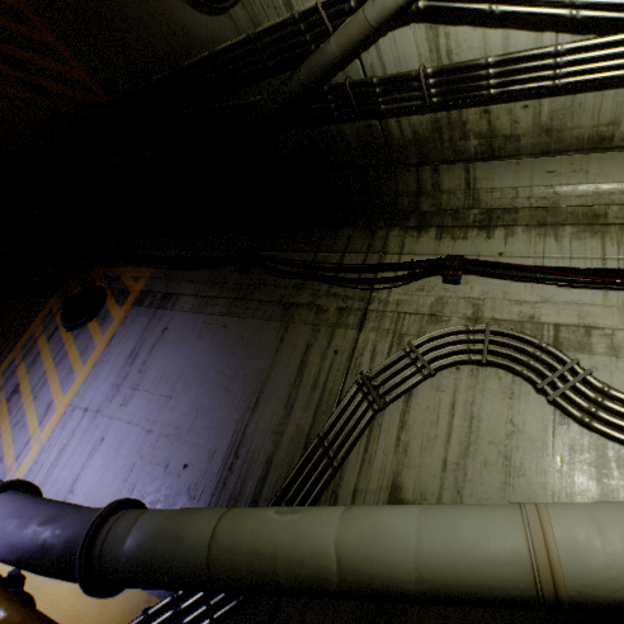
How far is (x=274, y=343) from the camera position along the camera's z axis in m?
5.12

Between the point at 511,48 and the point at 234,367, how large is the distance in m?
4.57

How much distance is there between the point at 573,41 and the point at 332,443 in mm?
4342

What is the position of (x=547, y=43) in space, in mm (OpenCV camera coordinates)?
(2172, -2474, 3370)

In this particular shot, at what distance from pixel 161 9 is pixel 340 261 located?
3.53 metres

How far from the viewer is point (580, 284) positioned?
12.8ft

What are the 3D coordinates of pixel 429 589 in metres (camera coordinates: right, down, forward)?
(0.66, 1.51, 2.31)

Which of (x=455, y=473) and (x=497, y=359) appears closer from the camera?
(x=455, y=473)

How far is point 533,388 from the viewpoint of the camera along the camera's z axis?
3.62 m

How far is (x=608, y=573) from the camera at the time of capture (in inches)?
77.5

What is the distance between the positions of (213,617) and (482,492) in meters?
2.51

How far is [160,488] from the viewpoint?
474 centimetres

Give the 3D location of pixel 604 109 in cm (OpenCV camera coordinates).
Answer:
(295, -204, 369)

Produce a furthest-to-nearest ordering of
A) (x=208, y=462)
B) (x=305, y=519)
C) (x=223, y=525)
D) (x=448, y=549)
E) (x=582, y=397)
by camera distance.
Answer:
(x=208, y=462) → (x=582, y=397) → (x=223, y=525) → (x=305, y=519) → (x=448, y=549)

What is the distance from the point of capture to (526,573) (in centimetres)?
211

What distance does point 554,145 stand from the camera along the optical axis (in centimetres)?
420

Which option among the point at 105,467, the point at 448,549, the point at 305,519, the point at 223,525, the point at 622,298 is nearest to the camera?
the point at 448,549

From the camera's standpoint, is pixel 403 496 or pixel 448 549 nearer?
pixel 448 549

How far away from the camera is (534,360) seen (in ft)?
12.0

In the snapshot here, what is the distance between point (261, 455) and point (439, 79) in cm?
433

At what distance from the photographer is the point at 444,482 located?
11.7 ft

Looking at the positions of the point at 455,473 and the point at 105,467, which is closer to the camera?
the point at 455,473

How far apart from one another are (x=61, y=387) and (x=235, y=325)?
281cm
